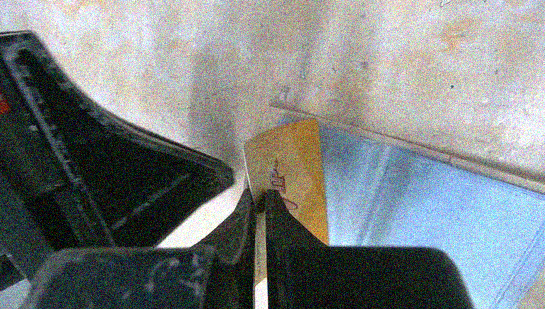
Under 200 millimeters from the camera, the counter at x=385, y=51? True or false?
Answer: true
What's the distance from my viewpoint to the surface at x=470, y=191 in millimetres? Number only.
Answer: 134
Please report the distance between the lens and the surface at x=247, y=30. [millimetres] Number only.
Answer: 159
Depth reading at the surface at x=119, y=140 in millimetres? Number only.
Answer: 118
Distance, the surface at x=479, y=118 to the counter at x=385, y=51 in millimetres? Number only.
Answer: 52
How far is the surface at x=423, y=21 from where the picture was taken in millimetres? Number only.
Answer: 124
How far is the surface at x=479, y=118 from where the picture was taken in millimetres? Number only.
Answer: 125
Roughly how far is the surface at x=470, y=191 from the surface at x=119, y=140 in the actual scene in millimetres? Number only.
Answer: 164
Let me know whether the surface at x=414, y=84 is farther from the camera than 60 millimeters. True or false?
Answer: true
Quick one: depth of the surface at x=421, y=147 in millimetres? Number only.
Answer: 138
